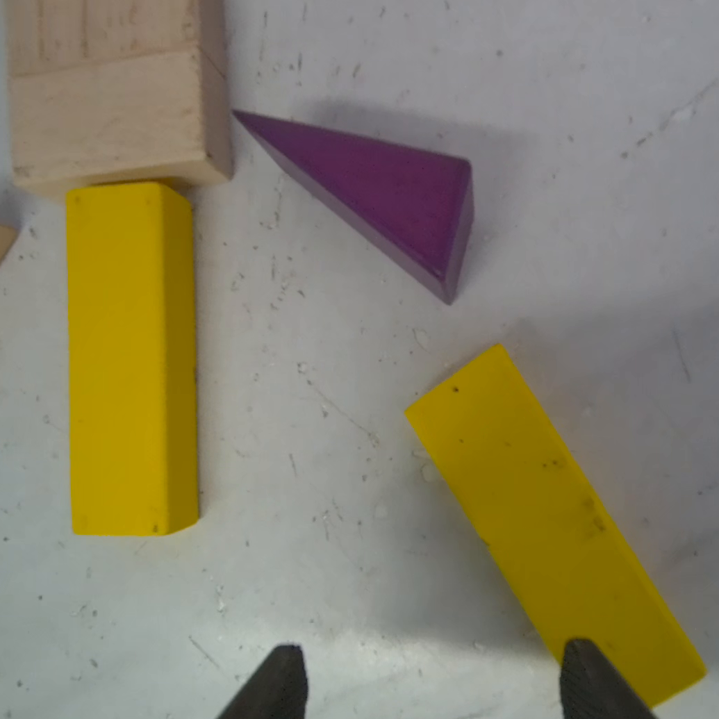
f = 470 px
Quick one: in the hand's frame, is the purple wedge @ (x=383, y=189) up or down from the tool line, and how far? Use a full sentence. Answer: The up/down move of the end effector in its own frame that lines it up with the purple wedge @ (x=383, y=189) is 8.1 cm up.
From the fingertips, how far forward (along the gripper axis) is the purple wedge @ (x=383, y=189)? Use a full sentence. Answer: The approach-axis offset between the TCP and the purple wedge @ (x=383, y=189) is 5.6 cm.
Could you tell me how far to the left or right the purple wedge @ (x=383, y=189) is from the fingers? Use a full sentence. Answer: The off-center distance of the purple wedge @ (x=383, y=189) from the gripper centerline is 1.2 cm to the left.
